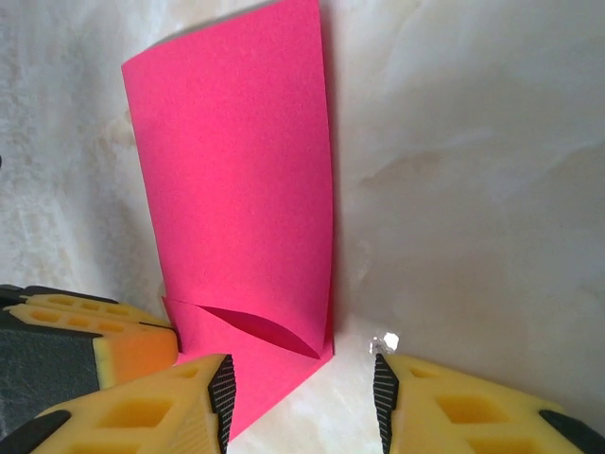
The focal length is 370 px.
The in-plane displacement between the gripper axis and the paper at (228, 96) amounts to 2.3 centimeters left and 6.0 centimeters up.
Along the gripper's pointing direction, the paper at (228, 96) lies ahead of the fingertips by 5.3 centimeters.
